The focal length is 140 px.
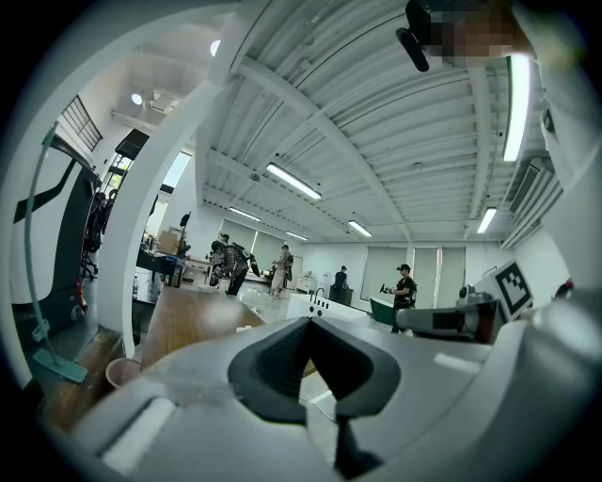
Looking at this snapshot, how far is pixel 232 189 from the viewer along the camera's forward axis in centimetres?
376.2

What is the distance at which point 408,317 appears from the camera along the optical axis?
0.472 ft

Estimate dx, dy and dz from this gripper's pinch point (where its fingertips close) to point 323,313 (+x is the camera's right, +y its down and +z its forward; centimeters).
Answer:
(29.0, 110.9, 209.6)

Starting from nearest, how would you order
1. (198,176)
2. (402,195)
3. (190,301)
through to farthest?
(190,301) < (402,195) < (198,176)

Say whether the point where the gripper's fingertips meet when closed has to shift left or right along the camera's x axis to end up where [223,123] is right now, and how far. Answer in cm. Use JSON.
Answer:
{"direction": "left", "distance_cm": 128.1}

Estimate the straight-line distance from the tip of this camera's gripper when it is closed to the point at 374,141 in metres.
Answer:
2.281

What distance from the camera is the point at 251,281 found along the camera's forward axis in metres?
5.335

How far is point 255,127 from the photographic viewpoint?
67.56 inches

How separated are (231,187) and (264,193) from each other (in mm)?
1017

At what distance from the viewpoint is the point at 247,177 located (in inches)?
103.76

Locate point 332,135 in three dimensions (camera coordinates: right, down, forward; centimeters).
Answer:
(33.0, -131.1, 145.2)

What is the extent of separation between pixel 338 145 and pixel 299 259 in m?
4.472

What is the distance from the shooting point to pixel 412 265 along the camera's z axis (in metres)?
3.888

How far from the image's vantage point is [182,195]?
442.8cm

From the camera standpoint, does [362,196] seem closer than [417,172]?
No

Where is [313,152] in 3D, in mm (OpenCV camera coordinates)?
(138, -1459, 2051)

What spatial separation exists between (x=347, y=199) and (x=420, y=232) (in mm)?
2733

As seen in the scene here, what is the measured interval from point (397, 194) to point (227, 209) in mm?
5731

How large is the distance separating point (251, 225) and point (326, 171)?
3751mm

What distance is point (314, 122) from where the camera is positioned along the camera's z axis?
1.319 m

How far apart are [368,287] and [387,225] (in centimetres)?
229.3

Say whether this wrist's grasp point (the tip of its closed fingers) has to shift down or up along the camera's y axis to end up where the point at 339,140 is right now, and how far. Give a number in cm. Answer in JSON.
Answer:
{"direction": "up", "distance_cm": 134.4}

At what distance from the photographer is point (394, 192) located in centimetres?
246.5

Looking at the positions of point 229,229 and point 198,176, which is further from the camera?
point 229,229

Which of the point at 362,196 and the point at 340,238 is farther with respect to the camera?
the point at 340,238

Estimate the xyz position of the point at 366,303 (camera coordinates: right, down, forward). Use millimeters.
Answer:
(2091, 2044, 4433)

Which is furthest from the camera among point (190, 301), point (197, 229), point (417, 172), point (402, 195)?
point (197, 229)
